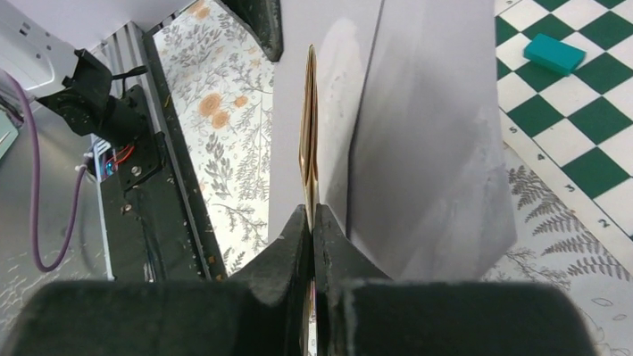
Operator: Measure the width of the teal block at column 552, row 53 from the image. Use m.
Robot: 0.029 m
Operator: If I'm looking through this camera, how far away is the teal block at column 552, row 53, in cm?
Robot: 37.9 cm
